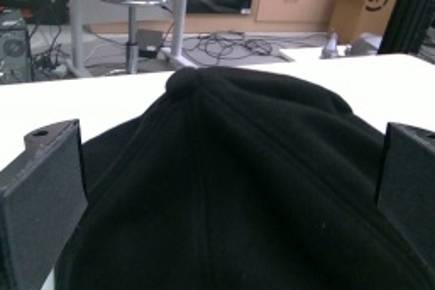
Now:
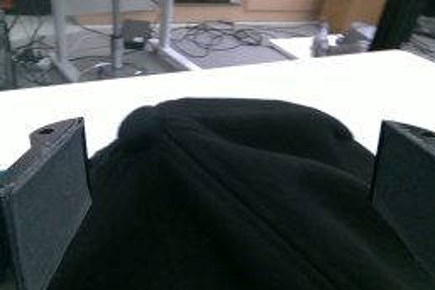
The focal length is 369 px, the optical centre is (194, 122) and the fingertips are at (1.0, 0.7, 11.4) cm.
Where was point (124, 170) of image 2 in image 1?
[172, 114]
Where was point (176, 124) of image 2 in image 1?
[213, 81]
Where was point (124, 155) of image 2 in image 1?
[171, 101]
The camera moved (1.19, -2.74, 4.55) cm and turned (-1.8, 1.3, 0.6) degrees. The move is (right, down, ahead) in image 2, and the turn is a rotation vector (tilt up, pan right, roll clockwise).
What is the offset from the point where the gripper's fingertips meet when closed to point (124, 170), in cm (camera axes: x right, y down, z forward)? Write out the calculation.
Same point in image 1: (172, 114)
Lens distortion: small
With the camera's turn undone = (172, 114) rotated by (1.8, -1.3, -0.6) degrees = (163, 103)
Shift in y = 103 - 170 = -67 px
Pixels from centre = 103 - 122 = -19 px
Depth = (focal length * move down - pixels from centre * move ahead) / shift = (369 * (-2.74) - (-19) * 4.55) / (-67) = (-1011.06 - (-86.45)) / (-67) = -924.61 / (-67) = 13.8 cm
Right of the camera = (x - centre x) * depth / focal length = (124 - 194) * 13.8 / 369 = -2.6 cm
Down from the camera = (y - centre y) * depth / focal length = (170 - 122) * 13.8 / 369 = 1.8 cm
Offset = (right, down, depth) - fingertips = (-2.6, 1.8, 13.8) - (1.0, 0.7, 11.4) = (-3.6, 1.1, 2.4) cm
Between the fingers? no
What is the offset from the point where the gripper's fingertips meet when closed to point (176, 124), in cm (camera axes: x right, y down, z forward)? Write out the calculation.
Same point in image 1: (213, 81)
Lens distortion: small
With the camera's turn undone = (213, 81) rotated by (1.8, -1.3, -0.6) degrees = (204, 69)
Shift in y = 69 - 124 = -55 px
Pixels from centre = 69 - 122 = -53 px
Depth = (focal length * move down - pixels from centre * move ahead) / shift = (369 * (-2.74) - (-53) * 4.55) / (-55) = (-1011.06 - (-241.15)) / (-55) = -769.91 / (-55) = 14.0 cm
Right of the camera = (x - centre x) * depth / focal length = (176 - 194) * 14.0 / 369 = -0.7 cm
Down from the camera = (y - centre y) * depth / focal length = (124 - 122) * 14.0 / 369 = 0.1 cm
Offset = (right, down, depth) - fingertips = (-0.7, 0.1, 14.0) - (1.0, 0.7, 11.4) = (-1.7, -0.6, 2.6) cm
Between the fingers? no
